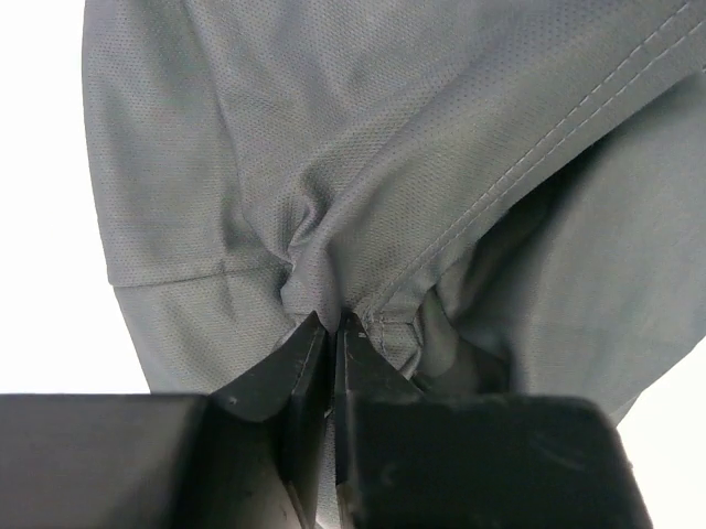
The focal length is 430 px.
1. What's the camera depth reading for the point at column 470, row 369?
[A] 16 cm [B] 9 cm [C] 27 cm
A
2. More than 24 cm between the camera and the point at column 232, row 32?
[A] Yes [B] No
B
3. Which is farther away in this picture, the point at column 386, row 380 or the point at column 62, row 39?
[A] the point at column 386, row 380 [B] the point at column 62, row 39
B
